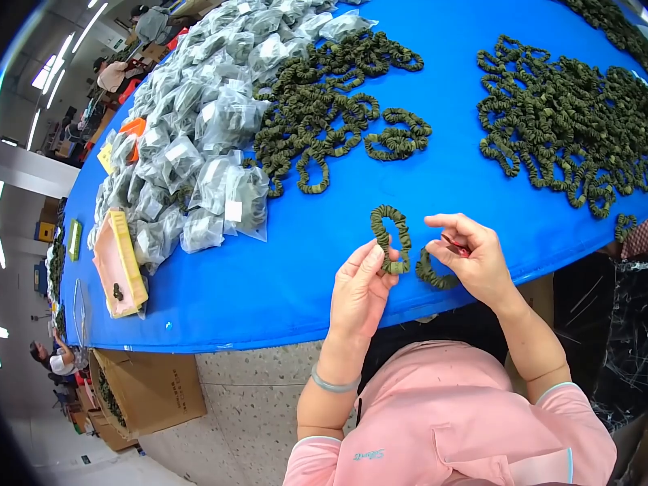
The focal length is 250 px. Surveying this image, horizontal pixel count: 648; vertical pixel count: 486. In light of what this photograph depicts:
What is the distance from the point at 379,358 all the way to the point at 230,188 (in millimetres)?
443

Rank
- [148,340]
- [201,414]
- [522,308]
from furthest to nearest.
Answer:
[201,414] → [148,340] → [522,308]

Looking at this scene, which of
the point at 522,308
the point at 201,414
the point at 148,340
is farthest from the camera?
the point at 201,414

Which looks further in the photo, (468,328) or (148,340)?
(148,340)

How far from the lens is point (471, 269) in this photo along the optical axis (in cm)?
22.2

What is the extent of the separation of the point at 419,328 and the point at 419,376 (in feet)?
0.62

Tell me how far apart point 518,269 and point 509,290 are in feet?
0.33

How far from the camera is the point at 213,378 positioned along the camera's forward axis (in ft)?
4.56

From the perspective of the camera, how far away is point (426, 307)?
324 millimetres

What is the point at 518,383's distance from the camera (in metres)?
0.31

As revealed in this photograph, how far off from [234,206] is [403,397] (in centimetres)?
40.3

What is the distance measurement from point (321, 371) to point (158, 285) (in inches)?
19.83

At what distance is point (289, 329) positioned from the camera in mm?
389

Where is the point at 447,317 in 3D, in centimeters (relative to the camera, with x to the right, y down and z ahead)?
(28.0, 17.3, 50.3)

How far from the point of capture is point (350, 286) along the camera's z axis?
0.27 m

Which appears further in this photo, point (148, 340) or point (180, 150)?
point (148, 340)

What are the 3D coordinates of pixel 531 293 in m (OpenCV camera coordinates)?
(0.650, 0.159, 0.568)

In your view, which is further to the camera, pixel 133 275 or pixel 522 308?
pixel 133 275

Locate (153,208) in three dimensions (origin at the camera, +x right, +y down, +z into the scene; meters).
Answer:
(-0.405, -0.082, 0.484)

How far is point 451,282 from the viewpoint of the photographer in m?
0.28

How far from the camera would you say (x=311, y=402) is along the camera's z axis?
316 mm

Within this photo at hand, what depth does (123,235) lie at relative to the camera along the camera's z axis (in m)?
0.46

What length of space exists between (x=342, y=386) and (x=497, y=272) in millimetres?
245
